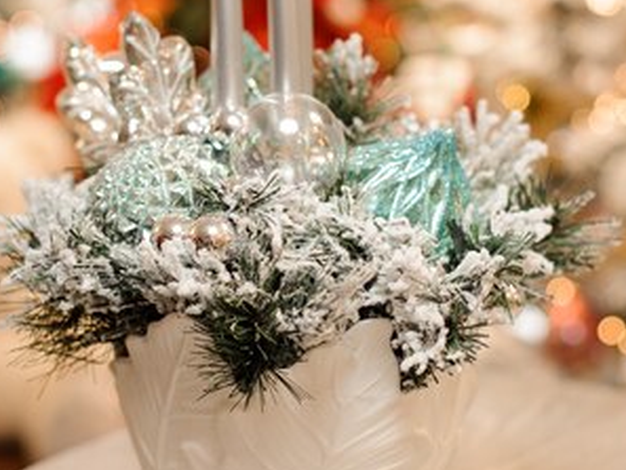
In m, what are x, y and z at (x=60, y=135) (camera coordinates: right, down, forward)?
(-0.52, -0.20, 2.86)

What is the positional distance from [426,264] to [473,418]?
532 millimetres

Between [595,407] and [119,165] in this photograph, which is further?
[595,407]

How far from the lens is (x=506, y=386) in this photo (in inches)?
56.6

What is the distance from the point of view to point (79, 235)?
0.86 meters

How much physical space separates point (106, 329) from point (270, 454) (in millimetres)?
131

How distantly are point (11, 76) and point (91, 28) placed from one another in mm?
236

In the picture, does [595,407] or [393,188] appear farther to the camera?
[595,407]

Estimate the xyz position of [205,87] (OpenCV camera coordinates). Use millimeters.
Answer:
(-78, -107, 1021)

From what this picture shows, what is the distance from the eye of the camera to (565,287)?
264 cm

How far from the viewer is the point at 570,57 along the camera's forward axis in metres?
2.62

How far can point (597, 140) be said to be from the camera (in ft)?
8.08

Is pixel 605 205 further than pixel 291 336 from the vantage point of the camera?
Yes

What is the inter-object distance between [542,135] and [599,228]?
5.50 ft

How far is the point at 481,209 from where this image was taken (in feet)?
3.02

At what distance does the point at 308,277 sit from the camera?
82cm

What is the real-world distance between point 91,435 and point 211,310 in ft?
6.03

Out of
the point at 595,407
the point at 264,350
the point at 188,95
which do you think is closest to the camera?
the point at 264,350

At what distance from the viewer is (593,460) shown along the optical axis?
1.22 metres

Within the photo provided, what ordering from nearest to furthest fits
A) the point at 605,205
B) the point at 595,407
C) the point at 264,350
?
the point at 264,350
the point at 595,407
the point at 605,205

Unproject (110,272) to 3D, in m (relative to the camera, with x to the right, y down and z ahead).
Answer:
(-0.12, 0.02, 0.85)

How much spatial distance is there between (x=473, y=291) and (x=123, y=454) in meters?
0.52

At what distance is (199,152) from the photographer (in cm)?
91
